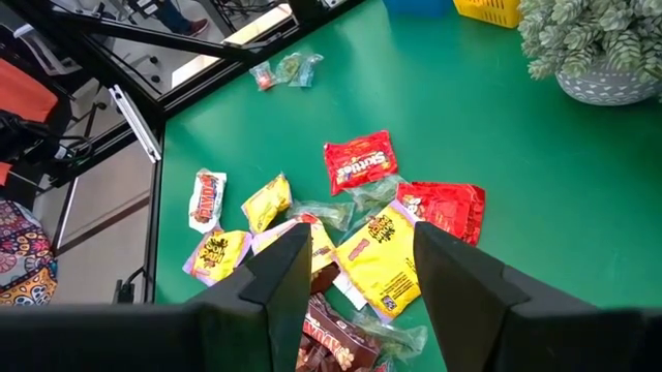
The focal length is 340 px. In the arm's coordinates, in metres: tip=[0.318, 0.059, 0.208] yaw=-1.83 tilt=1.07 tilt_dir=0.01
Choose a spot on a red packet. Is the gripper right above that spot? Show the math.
Red packet: pixel (361, 162)
Where the gripper would land: (460, 359)
Offset right in the picture ≈ -0.063 m
Offset up in the picture ≈ 0.211 m
Picture right, in the arm's axes = (cos(yaw), sin(yaw)) = (cos(-1.83), sin(-1.83)) = (-0.256, -0.967)
Picture up, in the arm's axes = (-sin(yaw), cos(yaw)) = (0.967, -0.256)
Move = offset right * picture right + offset up * picture up = -0.063 * (-0.256, -0.967) + 0.211 * (0.967, -0.256) = (0.220, 0.007) m
New position = tip + move = (0.318, 0.059) + (0.220, 0.007) = (0.538, 0.066) m
Distance to move = sqrt(0.220^2 + 0.007^2) = 0.220 m
Lined up (within 0.02 m)? 0.220 >= 0.02, so no
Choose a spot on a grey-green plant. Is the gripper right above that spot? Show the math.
Grey-green plant: pixel (595, 47)
Where the gripper would land: (460, 359)
Offset right in the picture ≈ 0.160 m
Offset up in the picture ≈ 0.200 m
Picture right, in the arm's axes = (cos(yaw), sin(yaw)) = (cos(-1.83), sin(-1.83)) = (-0.256, -0.967)
Picture up, in the arm's axes = (-sin(yaw), cos(yaw)) = (0.967, -0.256)
Move = offset right * picture right + offset up * picture up = 0.160 * (-0.256, -0.967) + 0.200 * (0.967, -0.256) = (0.152, -0.206) m
New position = tip + move = (0.318, 0.059) + (0.152, -0.206) = (0.470, -0.147) m
Distance to move = sqrt(0.152^2 + (-0.206)^2) = 0.256 m
Lined up (within 0.02 m)? 0.256 >= 0.02, so no
